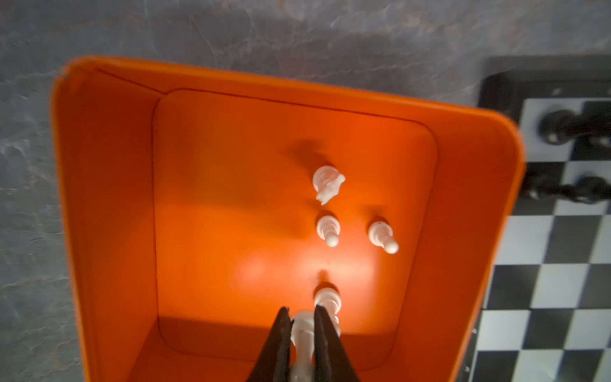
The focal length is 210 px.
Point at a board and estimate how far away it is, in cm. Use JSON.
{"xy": [542, 287], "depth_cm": 14.5}
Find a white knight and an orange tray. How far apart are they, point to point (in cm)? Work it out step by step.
White knight: pixel (327, 183), depth ≈ 11.4 cm
Orange tray: pixel (109, 198), depth ≈ 10.6 cm
Gap in the image plane ≈ 11.0 cm
Depth gap = 11.4 - 10.6 = 0.8 cm
Straight-line distance = sqrt(gap in the image plane^2 + depth gap^2) = sqrt(11.0^2 + 0.8^2) = 11.0 cm
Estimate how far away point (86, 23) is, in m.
0.124
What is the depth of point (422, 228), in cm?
14.8
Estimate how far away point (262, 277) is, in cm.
15.5
